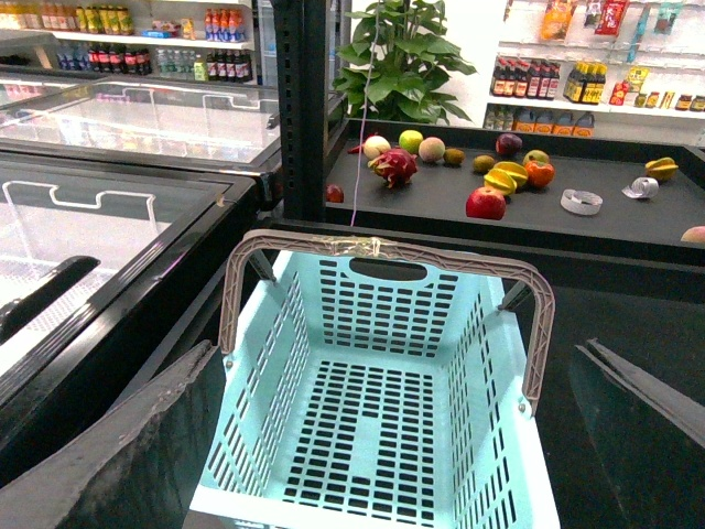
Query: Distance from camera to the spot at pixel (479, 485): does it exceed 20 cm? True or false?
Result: True
